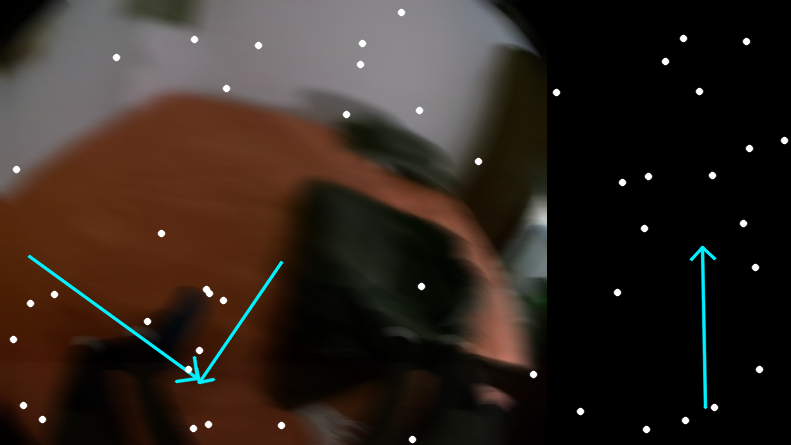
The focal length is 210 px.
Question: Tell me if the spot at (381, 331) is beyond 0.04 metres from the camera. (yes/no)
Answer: Yes.

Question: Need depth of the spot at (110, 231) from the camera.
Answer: 0.152 metres.

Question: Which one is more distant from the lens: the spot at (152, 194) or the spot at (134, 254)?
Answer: The spot at (152, 194).

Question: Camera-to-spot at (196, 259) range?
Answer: 0.155 metres.

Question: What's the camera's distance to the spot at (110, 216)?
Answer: 0.161 metres.

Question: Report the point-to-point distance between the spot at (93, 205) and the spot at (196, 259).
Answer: 0.143 metres.

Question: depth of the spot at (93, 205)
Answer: 0.163 metres.

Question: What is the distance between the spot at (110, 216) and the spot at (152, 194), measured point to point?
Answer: 0.051 metres.

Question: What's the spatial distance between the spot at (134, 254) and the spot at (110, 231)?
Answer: 0.041 metres.

